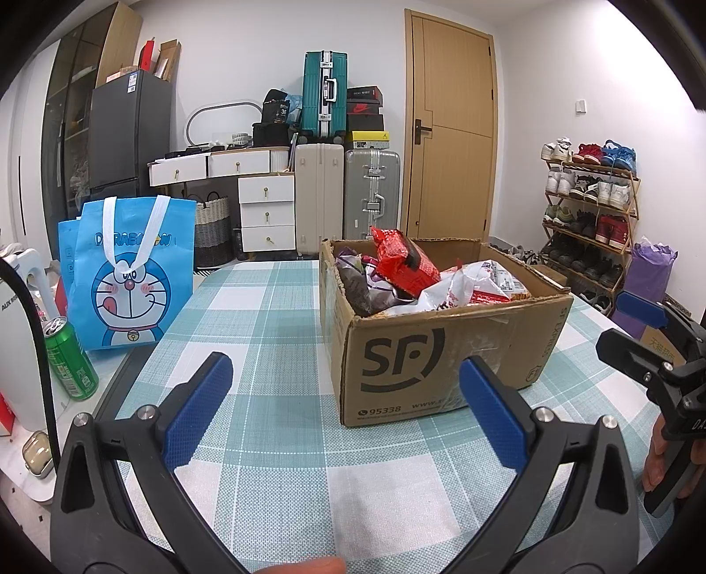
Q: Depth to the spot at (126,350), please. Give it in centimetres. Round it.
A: I'd say 36 centimetres.
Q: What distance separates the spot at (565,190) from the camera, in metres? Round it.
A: Depth: 1.27 metres.
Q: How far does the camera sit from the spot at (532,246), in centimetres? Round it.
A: Roughly 205 centimetres.
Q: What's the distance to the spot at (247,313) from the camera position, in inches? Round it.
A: About 15 inches.
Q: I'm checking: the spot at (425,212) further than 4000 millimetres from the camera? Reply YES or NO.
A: NO
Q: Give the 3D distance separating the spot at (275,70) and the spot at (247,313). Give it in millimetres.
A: Estimated: 2309 millimetres.
